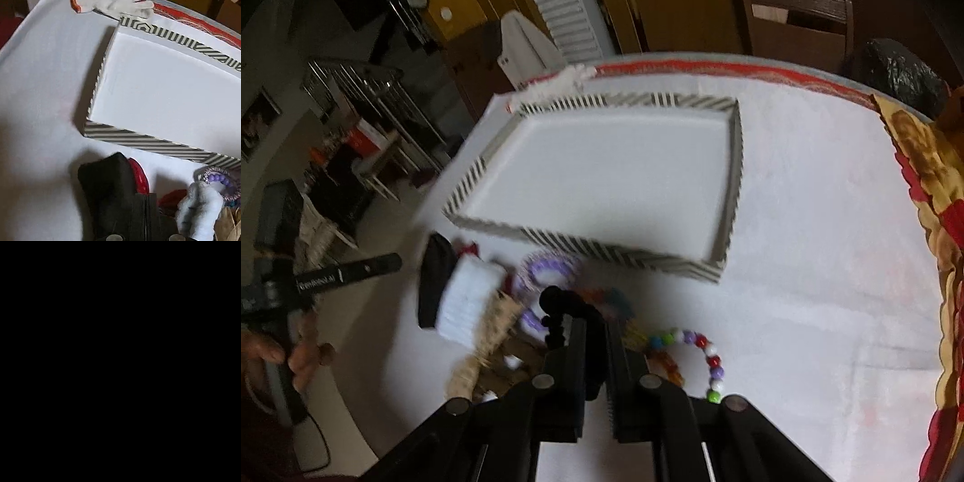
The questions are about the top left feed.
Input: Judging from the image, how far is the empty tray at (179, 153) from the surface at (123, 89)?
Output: 11.5 cm
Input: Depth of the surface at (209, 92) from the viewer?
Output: 32.3 cm
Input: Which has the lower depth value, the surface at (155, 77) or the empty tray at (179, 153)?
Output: the empty tray at (179, 153)
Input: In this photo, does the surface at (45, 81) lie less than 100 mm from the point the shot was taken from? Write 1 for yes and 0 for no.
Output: 0
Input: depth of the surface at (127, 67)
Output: 30.5 cm
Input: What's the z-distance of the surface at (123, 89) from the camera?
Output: 28.0 cm
